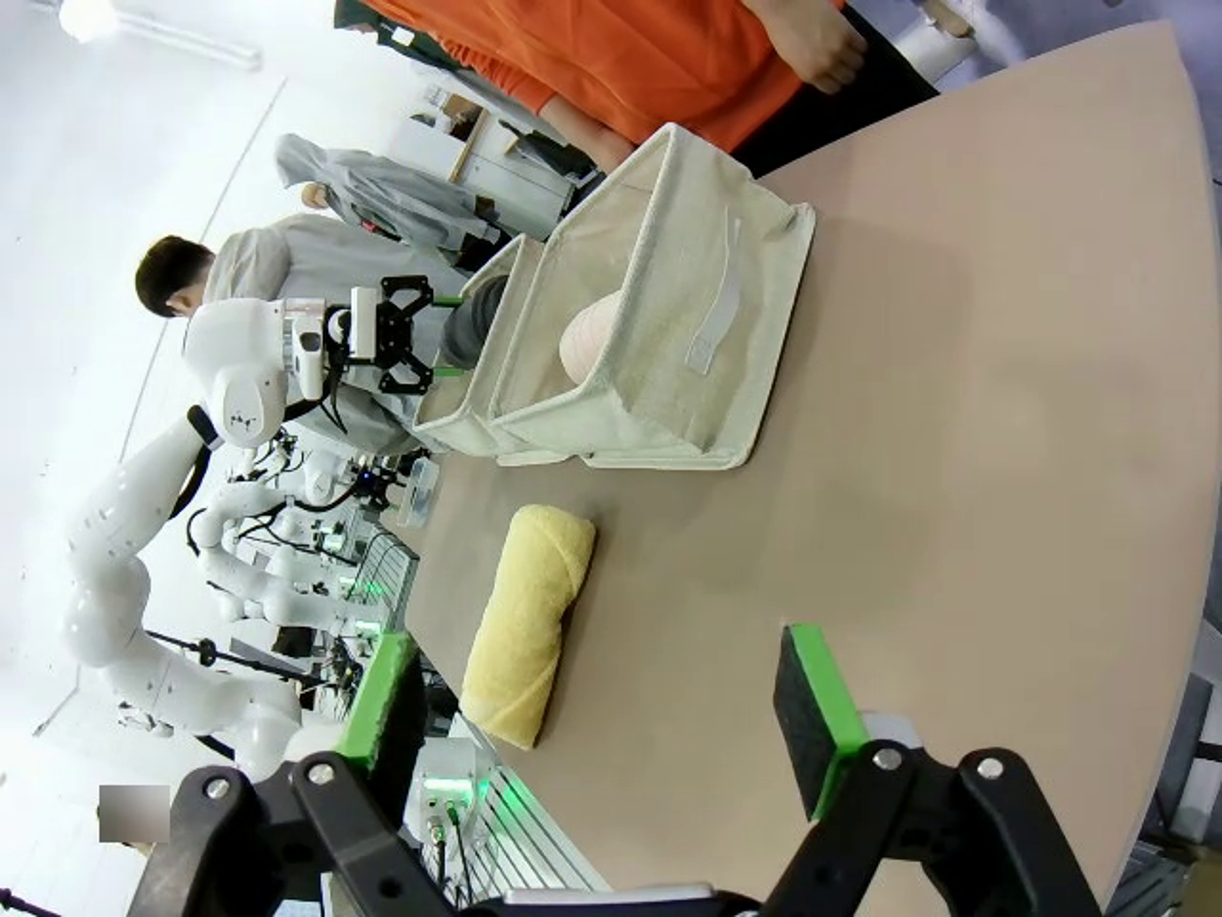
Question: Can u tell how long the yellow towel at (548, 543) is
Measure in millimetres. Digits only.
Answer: 211

